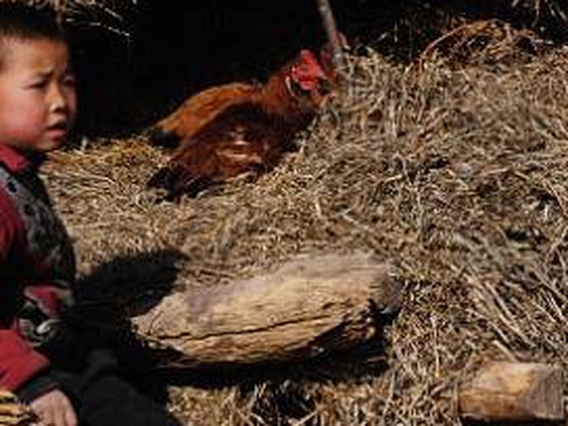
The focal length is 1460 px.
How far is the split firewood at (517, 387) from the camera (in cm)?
415.6
